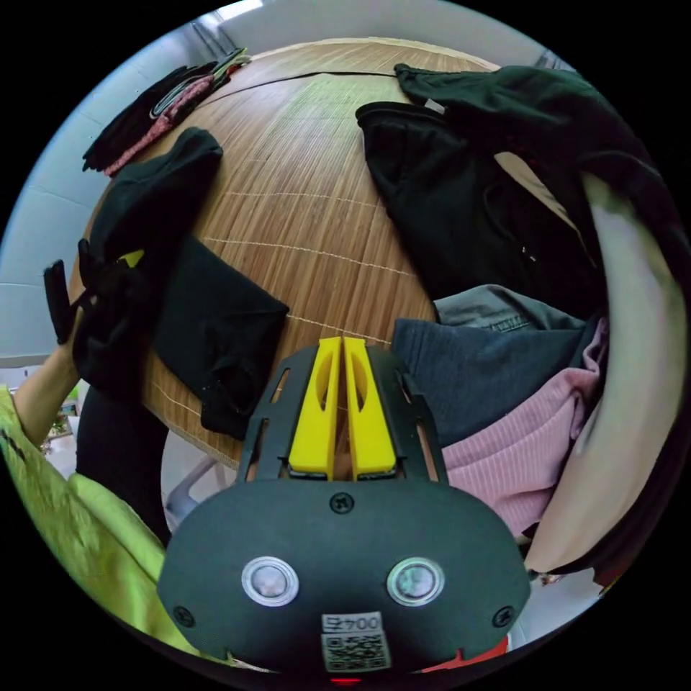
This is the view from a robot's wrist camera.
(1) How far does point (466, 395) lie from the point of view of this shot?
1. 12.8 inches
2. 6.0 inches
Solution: 2
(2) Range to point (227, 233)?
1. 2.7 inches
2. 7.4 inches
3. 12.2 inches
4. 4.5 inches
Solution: 2
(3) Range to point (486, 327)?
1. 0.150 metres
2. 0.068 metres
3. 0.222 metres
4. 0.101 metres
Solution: 1
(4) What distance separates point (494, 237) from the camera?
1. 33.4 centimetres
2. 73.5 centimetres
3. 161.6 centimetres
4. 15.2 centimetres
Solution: 4
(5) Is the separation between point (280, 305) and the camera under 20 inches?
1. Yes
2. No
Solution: 1
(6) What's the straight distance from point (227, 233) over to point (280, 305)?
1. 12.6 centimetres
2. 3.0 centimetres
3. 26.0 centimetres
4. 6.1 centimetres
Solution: 1
